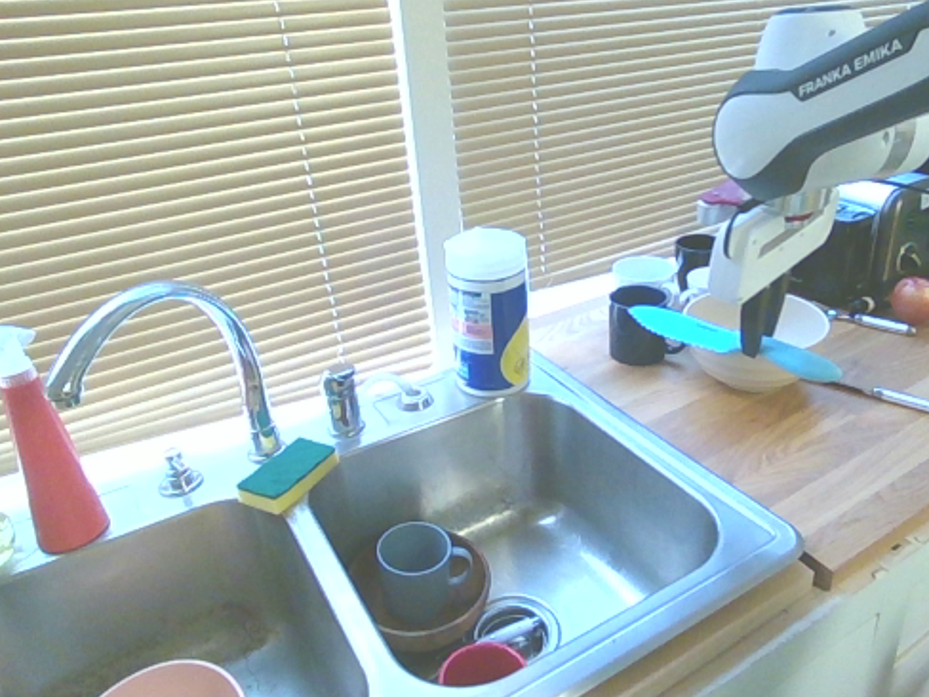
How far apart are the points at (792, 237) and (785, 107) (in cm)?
24.4
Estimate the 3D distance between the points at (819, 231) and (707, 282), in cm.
17.0
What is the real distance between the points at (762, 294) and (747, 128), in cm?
24.9
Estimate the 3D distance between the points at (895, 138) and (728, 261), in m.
0.171
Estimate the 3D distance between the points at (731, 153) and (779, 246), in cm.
19.3
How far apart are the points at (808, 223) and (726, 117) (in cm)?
24.2
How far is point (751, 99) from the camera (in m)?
0.553
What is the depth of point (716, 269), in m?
0.689
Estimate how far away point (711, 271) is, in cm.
69.4
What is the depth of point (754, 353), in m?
0.794
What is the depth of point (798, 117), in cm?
52.0
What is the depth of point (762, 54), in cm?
65.0
